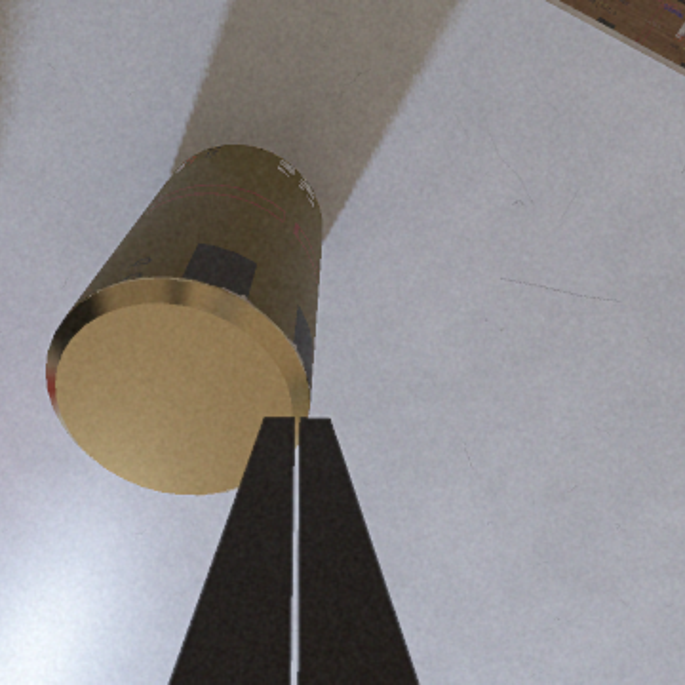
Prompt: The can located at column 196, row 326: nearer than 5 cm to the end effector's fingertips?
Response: Yes

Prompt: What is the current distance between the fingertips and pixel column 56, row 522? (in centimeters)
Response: 28.0 cm

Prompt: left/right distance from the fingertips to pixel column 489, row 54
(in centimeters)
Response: Right 6.5 cm

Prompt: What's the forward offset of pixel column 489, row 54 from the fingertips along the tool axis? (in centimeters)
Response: 14.0 cm

